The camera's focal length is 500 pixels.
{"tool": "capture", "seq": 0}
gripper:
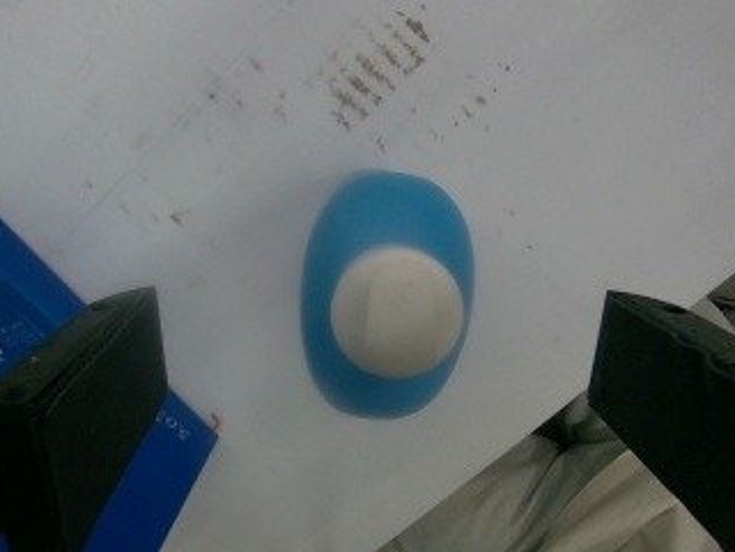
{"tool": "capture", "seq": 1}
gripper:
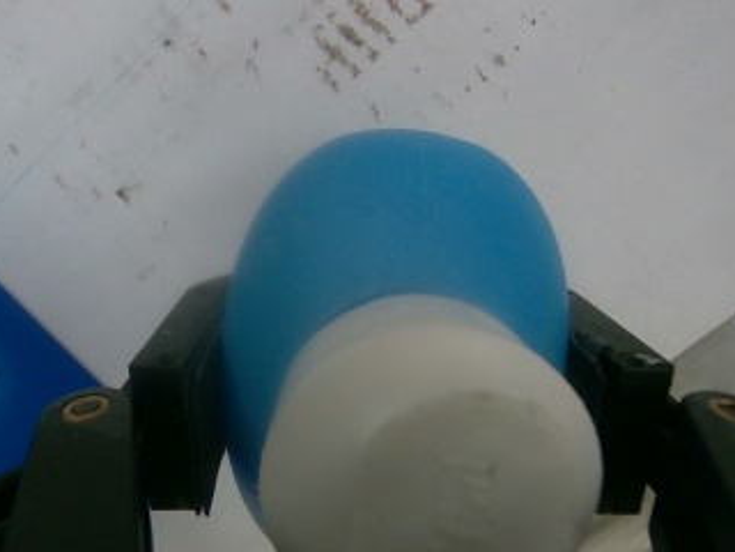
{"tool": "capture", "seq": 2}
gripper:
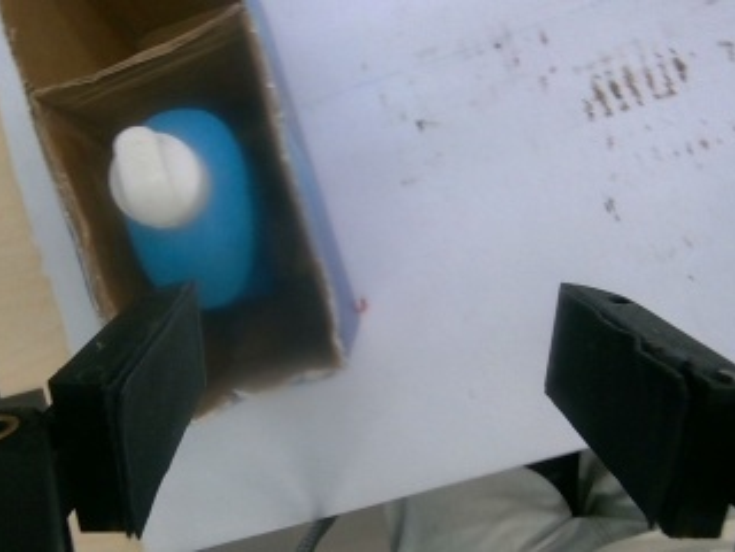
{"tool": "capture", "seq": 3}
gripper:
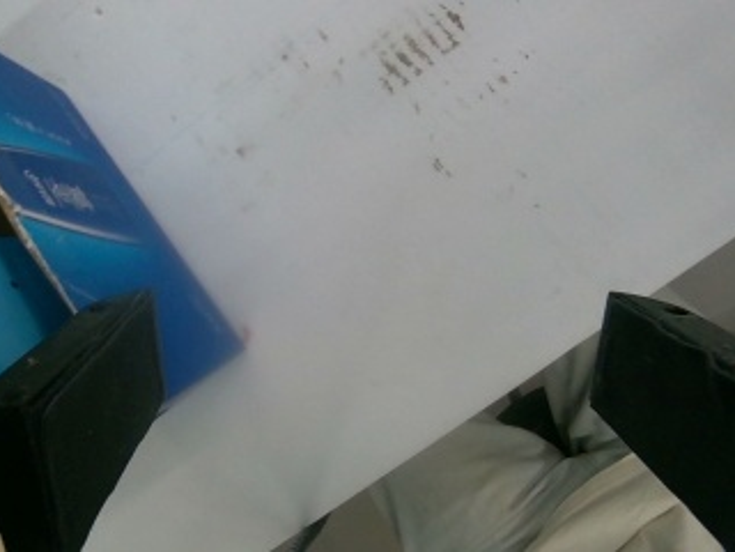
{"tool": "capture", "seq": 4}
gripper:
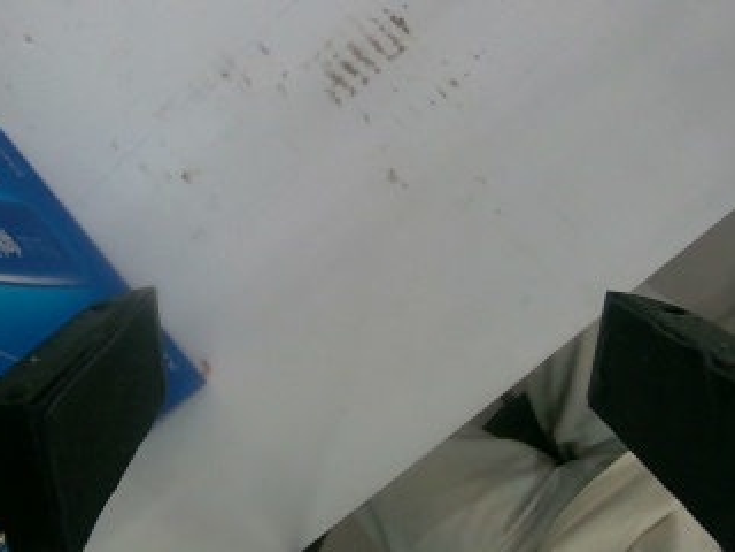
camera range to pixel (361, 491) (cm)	35.0
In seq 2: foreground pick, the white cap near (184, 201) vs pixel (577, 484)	white cap near (184, 201)
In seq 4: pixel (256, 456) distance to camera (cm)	34.9
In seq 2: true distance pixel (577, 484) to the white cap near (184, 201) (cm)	56.2
